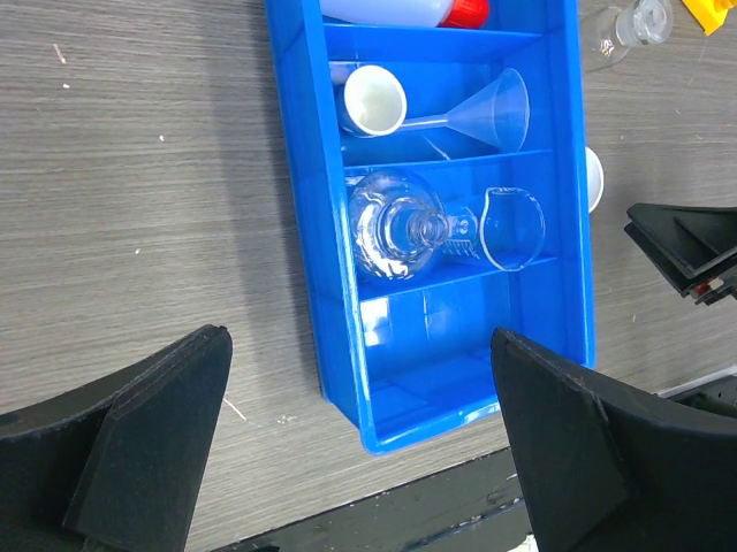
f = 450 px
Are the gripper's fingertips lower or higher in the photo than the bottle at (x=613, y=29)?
lower

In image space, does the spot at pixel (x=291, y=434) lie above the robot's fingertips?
no

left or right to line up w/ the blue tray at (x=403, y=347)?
right

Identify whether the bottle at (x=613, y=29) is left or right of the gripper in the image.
right

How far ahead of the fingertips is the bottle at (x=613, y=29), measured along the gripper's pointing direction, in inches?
roughly 11.5 in

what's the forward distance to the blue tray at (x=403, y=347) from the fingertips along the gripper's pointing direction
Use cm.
roughly 11.0 cm

